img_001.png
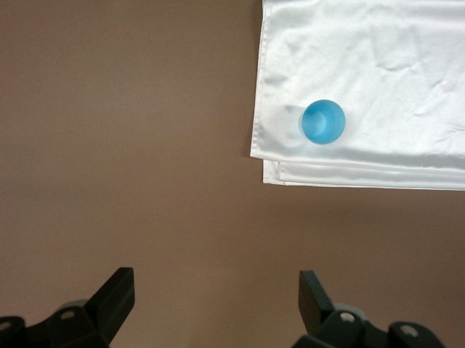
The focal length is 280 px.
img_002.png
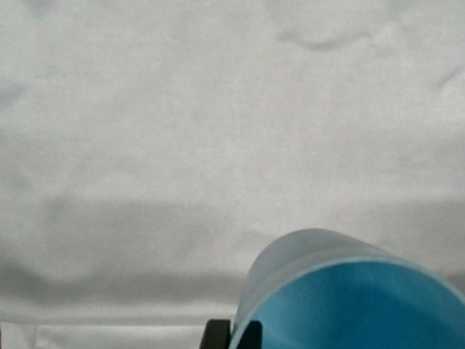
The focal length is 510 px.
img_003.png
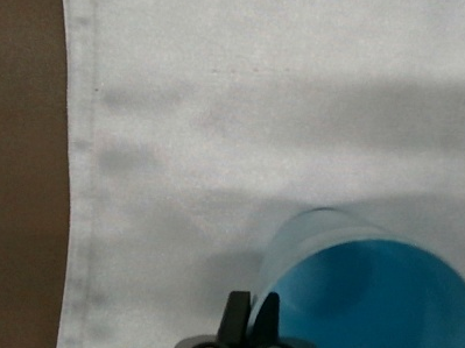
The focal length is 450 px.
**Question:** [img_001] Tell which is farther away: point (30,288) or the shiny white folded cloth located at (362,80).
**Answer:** point (30,288)

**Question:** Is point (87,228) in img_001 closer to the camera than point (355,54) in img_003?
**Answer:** no

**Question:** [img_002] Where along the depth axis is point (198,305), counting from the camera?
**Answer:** 14.0 inches

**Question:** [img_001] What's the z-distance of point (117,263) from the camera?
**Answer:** 24.5 inches

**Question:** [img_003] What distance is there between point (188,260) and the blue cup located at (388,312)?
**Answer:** 3.7 inches

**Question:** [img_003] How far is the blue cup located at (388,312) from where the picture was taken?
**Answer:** 7.6 inches

